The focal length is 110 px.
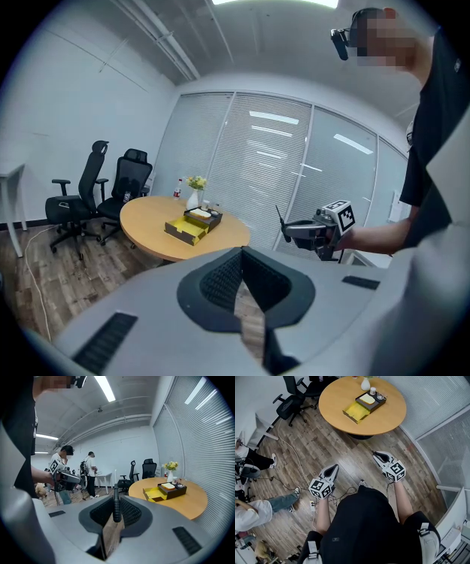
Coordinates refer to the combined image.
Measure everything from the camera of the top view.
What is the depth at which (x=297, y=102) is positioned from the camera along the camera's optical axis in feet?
3.876

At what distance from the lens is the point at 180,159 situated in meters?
1.648

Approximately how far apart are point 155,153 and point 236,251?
93.05 inches

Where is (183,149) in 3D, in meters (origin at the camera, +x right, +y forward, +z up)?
(-0.811, 1.638, 0.604)

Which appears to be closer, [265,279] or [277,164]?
[265,279]

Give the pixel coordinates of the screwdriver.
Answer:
[279, 219]

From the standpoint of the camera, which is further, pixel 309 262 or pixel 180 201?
pixel 180 201

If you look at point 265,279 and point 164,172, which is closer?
point 265,279

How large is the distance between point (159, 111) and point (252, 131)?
1792mm

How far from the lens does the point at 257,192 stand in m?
1.316

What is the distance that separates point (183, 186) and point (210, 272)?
5.658 ft

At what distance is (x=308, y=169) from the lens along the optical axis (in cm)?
115.3

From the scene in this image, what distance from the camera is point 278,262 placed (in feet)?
0.230

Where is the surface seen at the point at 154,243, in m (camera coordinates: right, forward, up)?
(-0.366, 0.426, -0.251)

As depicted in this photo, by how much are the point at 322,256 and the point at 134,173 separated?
201.4cm

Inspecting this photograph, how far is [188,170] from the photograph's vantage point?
5.238 feet

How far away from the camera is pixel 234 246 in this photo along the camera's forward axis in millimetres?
644

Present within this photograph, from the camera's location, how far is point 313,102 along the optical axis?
1.093 m
